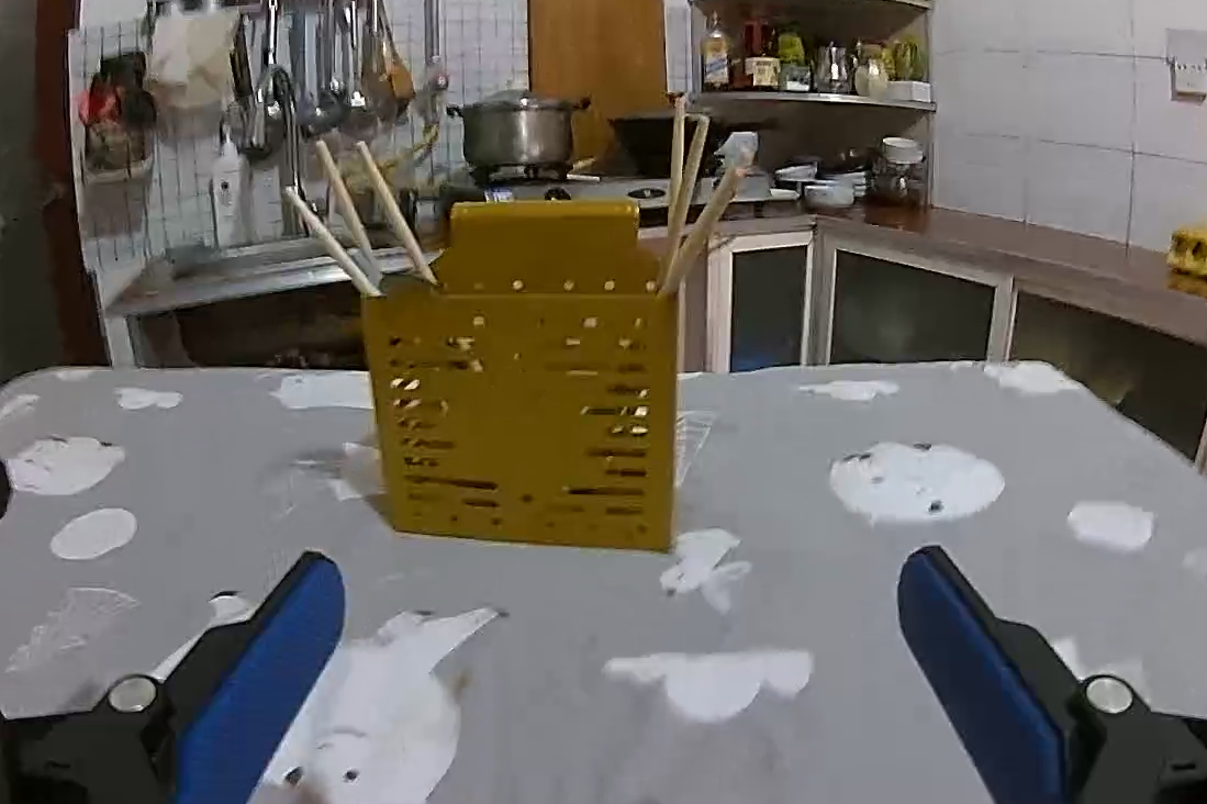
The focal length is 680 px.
width (the yellow basket at (526,379)): 149 millimeters
3D distance between the wooden chopstick at (368,290) and the yellow basket at (526,379): 88 millimeters
